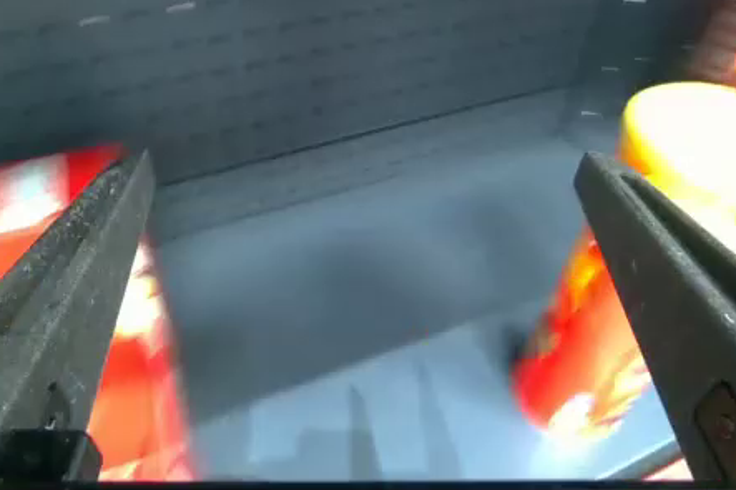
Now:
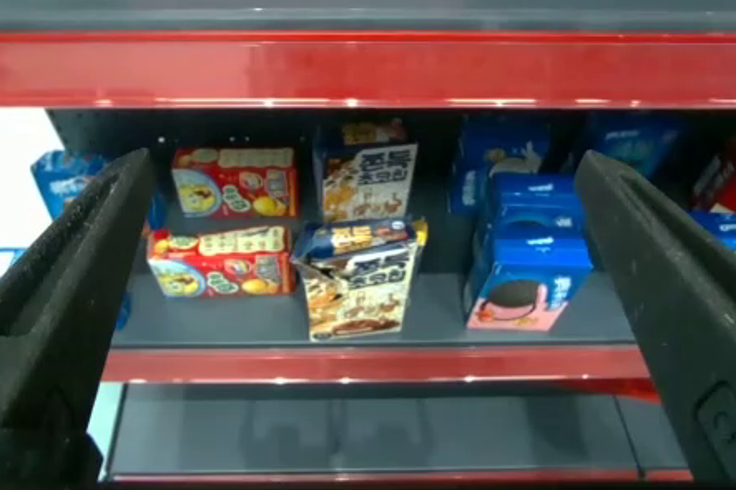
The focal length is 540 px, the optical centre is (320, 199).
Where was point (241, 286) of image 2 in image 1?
out of view
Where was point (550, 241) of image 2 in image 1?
out of view
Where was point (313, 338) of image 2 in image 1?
out of view
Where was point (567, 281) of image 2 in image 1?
out of view
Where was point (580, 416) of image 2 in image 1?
out of view
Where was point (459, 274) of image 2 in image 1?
out of view
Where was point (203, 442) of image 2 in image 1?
out of view
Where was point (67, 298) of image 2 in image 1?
on the gripper
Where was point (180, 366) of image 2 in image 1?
out of view
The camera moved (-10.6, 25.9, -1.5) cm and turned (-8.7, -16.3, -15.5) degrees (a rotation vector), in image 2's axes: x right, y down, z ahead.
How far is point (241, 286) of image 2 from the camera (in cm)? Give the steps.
In image 1: out of view, so can't triangulate
Depth: about 58.0 cm
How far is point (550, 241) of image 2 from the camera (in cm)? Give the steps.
In image 1: out of view, so can't triangulate
Depth: about 51.7 cm
